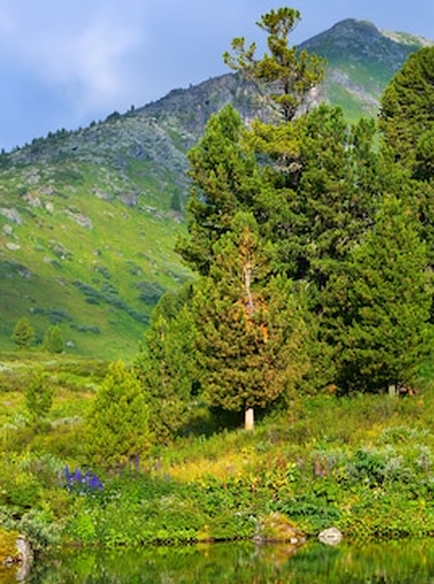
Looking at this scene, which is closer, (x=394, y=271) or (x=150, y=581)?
(x=150, y=581)

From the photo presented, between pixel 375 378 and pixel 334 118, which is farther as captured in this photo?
pixel 334 118

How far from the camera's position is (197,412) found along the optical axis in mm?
43280

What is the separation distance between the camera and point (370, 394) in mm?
39741

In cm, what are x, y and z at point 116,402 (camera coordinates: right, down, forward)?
(-312, 346, 2947)

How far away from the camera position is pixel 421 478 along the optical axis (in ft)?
80.7

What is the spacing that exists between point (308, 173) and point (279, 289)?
10419 millimetres

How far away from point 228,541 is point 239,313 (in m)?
12.1

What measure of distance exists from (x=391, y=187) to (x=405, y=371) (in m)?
12.0

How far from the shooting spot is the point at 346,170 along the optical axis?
45.7m

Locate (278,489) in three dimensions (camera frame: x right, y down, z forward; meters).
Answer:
(1.66, 5.32, 25.10)

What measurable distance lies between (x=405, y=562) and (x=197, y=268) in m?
29.4

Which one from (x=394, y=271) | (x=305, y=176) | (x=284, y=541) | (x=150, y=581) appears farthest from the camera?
(x=305, y=176)

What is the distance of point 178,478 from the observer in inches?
1049

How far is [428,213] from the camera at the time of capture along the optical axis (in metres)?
47.0

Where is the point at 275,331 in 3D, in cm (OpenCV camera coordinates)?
(218, 148, 3485)

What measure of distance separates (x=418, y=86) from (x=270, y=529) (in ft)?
139

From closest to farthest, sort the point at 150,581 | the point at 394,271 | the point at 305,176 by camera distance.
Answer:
the point at 150,581 → the point at 394,271 → the point at 305,176

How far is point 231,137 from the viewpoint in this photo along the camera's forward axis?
4822cm

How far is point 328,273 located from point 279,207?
13.2ft

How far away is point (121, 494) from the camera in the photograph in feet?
84.3

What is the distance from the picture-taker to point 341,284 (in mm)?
42694

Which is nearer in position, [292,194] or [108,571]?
[108,571]
